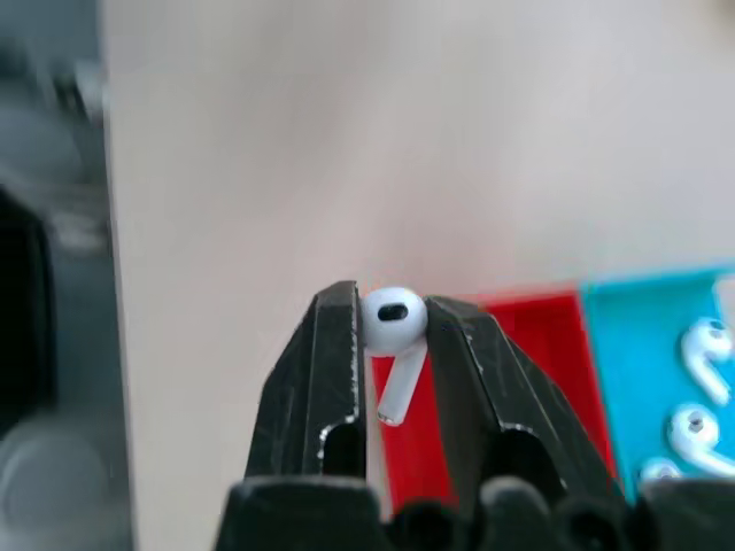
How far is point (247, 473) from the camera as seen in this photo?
0.056 meters

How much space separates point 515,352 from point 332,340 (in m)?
0.029

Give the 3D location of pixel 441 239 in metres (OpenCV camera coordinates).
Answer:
(0.031, -0.014, 0.176)

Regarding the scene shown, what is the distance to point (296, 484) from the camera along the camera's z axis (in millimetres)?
49

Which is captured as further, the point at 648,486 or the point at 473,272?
the point at 473,272

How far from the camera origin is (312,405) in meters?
0.061

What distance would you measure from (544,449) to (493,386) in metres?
0.011

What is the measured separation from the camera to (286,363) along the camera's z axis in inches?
2.66

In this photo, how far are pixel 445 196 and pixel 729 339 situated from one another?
12.8 cm

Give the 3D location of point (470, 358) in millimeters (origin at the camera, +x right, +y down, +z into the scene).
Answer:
(17, 13, 70)

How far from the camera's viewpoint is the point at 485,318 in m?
0.078

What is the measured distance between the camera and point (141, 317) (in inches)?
6.72

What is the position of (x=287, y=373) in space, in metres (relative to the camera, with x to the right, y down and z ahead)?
(-0.011, 0.014, 0.066)

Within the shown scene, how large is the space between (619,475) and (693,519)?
0.481 ft

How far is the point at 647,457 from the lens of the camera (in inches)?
6.90

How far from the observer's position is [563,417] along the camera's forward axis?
63 millimetres

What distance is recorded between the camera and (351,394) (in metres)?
0.062

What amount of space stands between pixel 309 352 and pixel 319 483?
0.022m

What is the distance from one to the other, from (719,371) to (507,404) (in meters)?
0.173

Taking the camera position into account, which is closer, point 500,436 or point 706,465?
point 500,436
